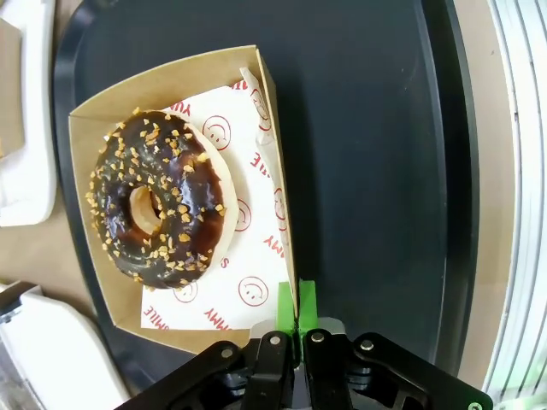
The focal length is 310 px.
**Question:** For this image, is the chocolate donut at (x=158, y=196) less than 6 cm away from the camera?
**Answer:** No.

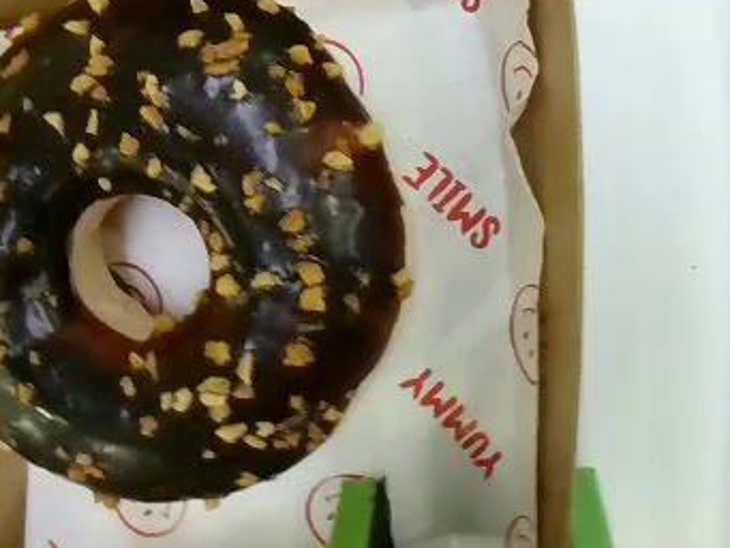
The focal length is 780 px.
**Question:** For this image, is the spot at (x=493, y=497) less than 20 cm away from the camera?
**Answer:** Yes.

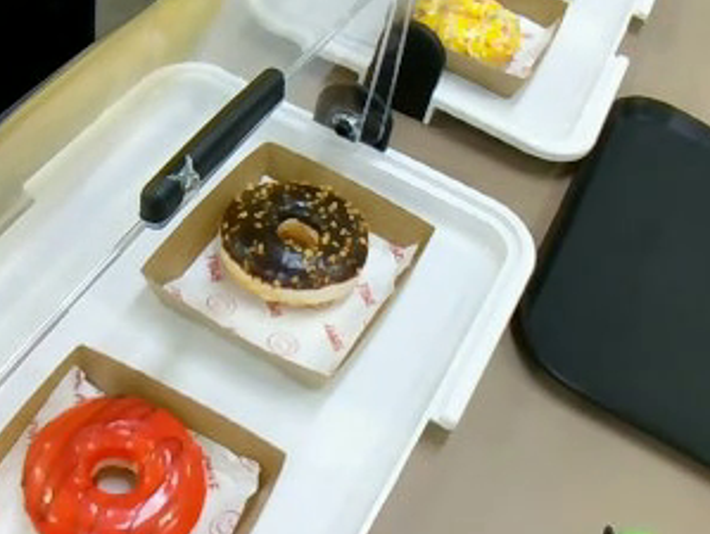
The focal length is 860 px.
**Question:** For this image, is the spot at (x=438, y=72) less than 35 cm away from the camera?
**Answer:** No.

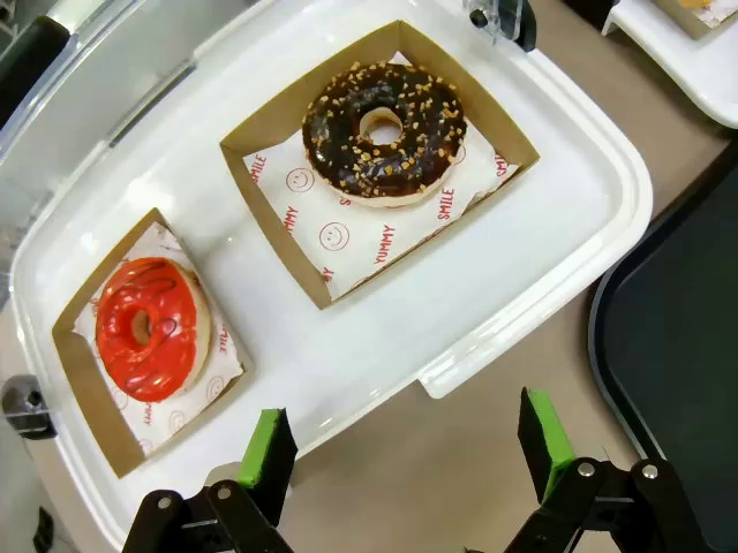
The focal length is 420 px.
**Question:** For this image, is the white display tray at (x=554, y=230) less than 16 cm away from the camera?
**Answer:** No.

